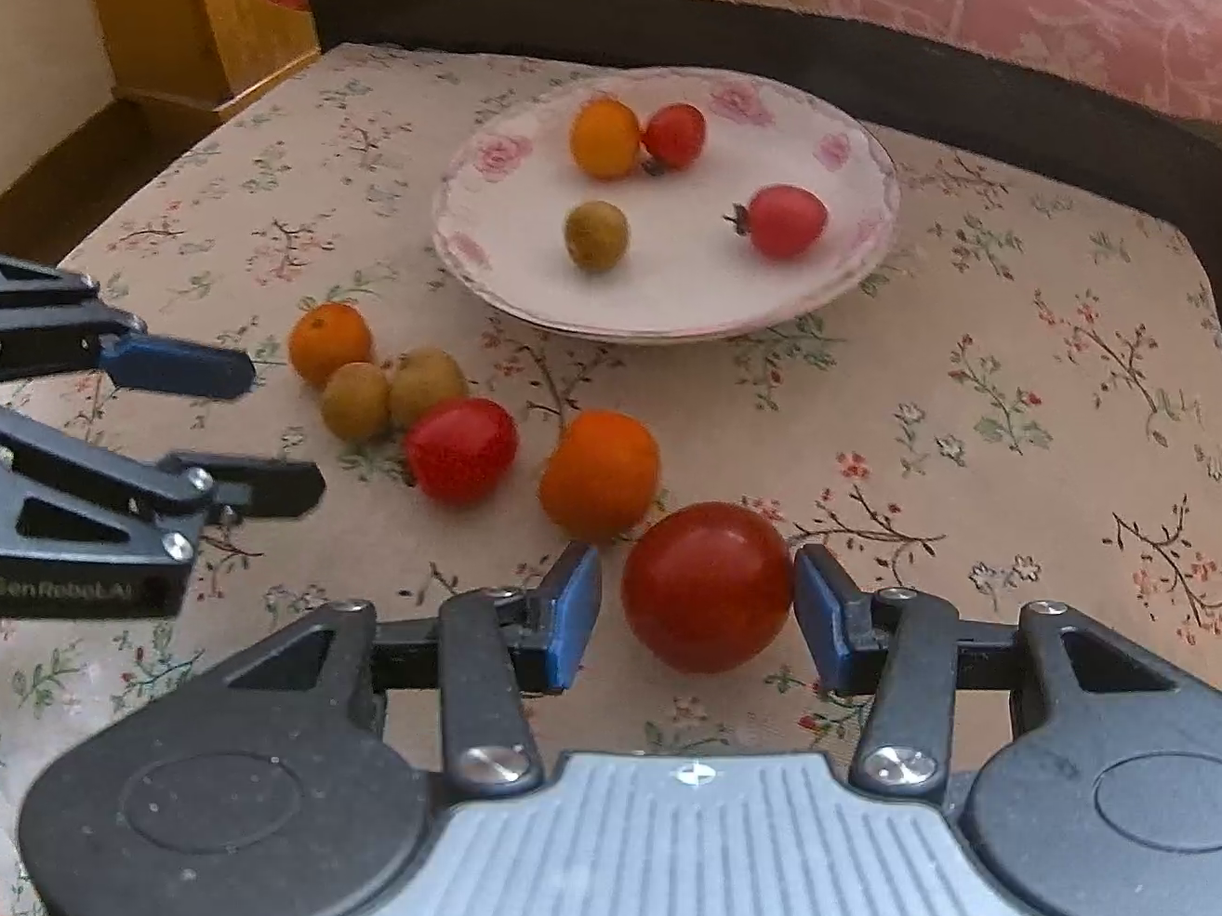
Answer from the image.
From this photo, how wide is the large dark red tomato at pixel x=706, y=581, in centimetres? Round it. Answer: Around 4 centimetres across.
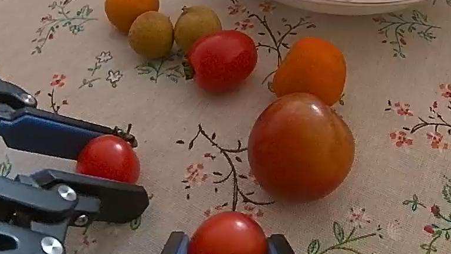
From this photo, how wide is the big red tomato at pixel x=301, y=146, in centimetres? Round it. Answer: Around 4 centimetres across.
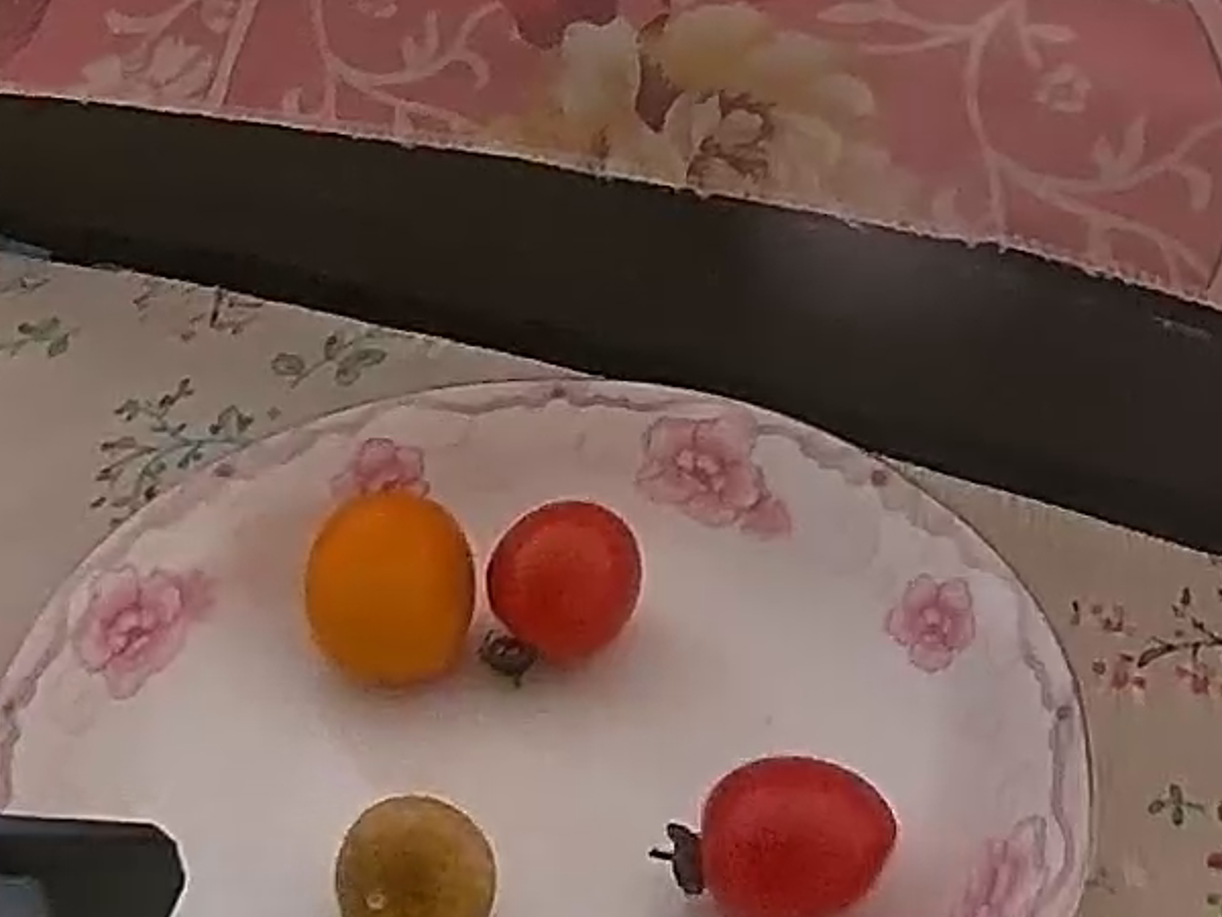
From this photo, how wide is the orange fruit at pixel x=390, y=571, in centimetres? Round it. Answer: Around 3 centimetres across.
